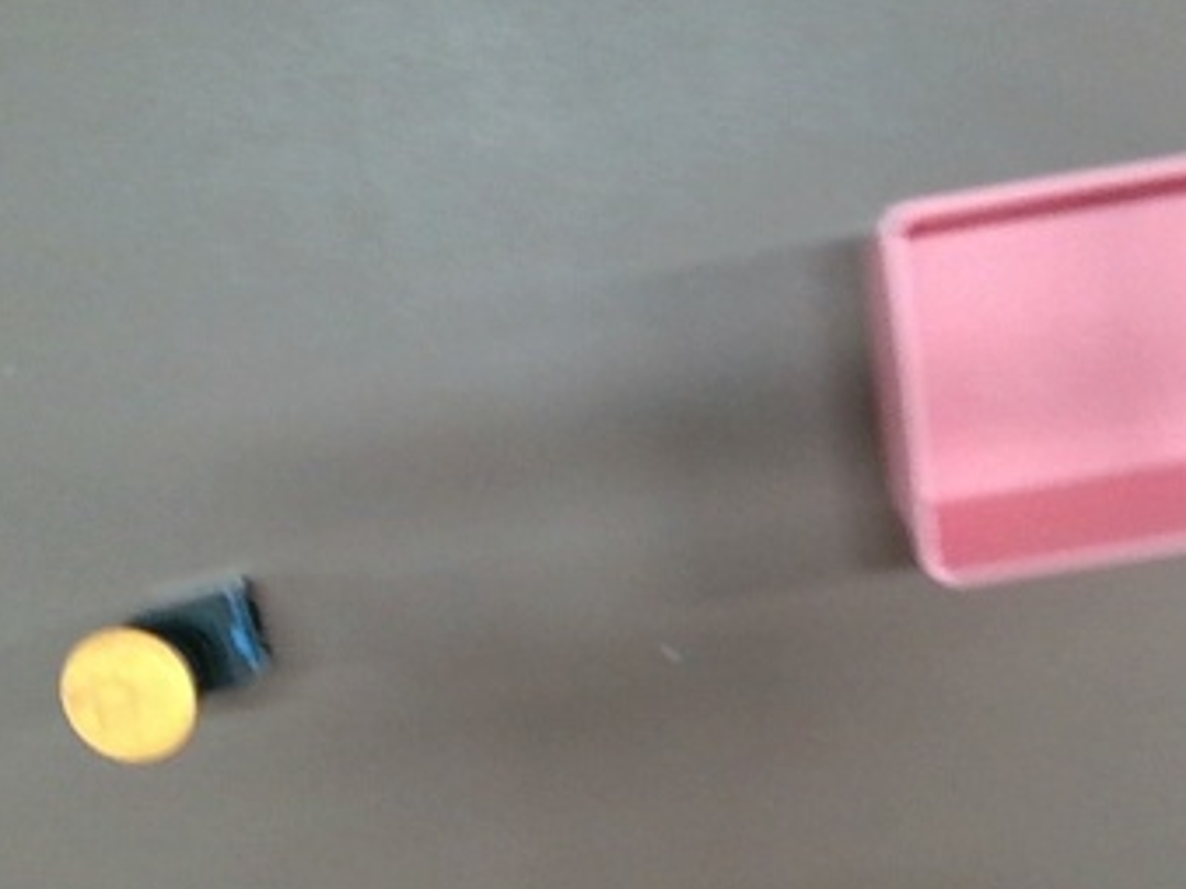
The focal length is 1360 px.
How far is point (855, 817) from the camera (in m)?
0.49
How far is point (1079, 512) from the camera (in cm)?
43.0
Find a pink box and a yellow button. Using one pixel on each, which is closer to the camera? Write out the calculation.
Pink box: at (1152, 355), depth: about 44.7 cm
Yellow button: at (127, 687), depth: about 38.6 cm
Depths: 38.6 < 44.7
Answer: yellow button
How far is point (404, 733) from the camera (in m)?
0.47
